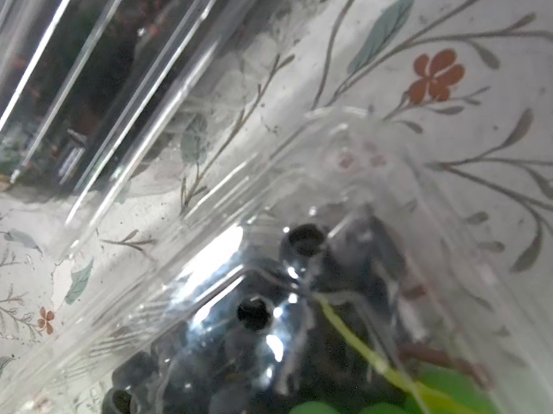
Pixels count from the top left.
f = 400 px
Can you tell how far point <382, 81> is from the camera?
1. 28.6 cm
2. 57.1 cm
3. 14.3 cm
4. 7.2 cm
3
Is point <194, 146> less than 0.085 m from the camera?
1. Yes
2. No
2
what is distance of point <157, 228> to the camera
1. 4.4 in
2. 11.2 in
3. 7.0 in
3
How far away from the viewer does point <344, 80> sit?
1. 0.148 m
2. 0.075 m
1
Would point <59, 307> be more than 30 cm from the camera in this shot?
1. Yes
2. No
2
